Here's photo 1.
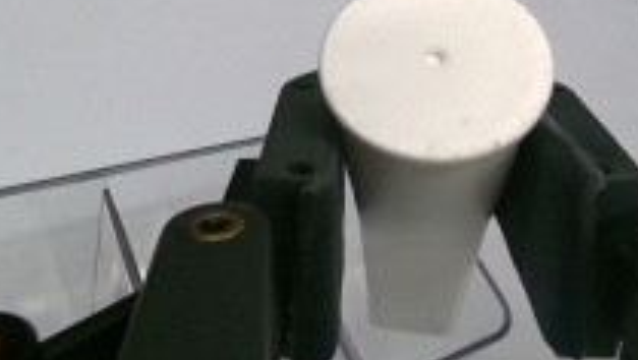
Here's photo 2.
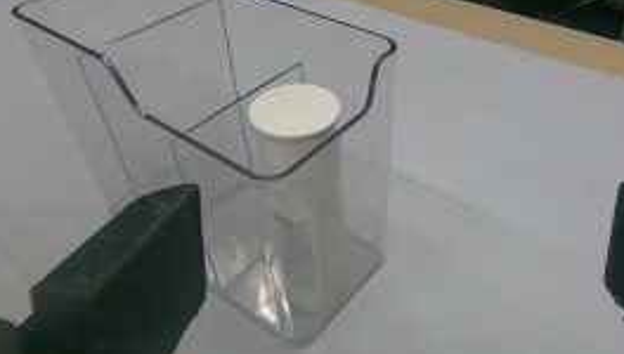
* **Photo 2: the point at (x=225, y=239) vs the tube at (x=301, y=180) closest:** the tube at (x=301, y=180)
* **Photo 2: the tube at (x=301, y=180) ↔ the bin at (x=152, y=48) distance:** 8.7 cm
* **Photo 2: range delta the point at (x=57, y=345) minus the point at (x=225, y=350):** -12.9 cm
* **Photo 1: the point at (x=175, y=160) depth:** 14.8 cm
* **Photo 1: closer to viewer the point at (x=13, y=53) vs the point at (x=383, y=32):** the point at (x=383, y=32)
